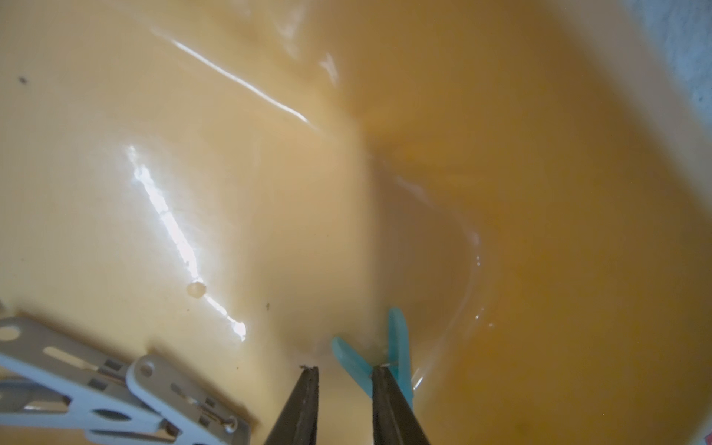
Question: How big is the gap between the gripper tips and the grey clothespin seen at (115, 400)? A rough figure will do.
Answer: Approx. 8 cm.

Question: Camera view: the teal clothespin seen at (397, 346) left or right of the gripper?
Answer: Right.

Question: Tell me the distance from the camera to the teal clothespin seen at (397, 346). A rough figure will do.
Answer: Approx. 11 cm.

